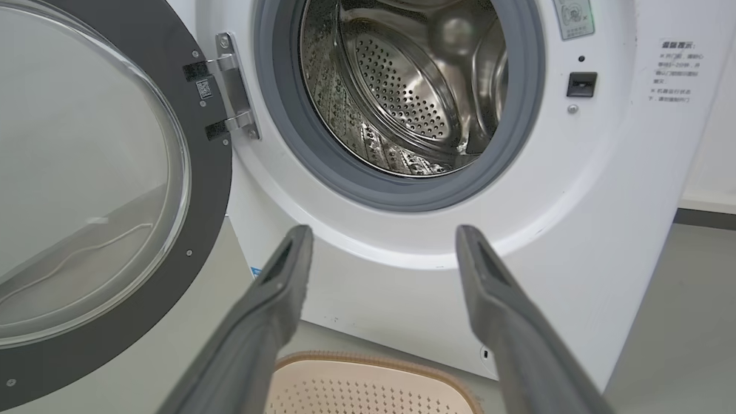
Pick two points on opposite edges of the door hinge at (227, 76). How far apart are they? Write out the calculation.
Real span ≈ 12.3 cm
Endpoints: (216, 35), (242, 131)
Span in pixels = √((242 - 216)² + (131 - 35)²) = 99 px
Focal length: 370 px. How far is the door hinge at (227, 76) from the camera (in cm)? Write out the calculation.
Distance = focal length · real span / span in pixels = 370 · 12.3 / 99 = 46.0 cm
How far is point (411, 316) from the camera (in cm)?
57.1
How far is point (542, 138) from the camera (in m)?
0.365
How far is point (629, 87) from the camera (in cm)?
30.2
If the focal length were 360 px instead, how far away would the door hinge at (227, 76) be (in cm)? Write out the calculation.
Distance = focal length · real span / span in pixels = 360 · 12.3 / 99 = 44.7 cm
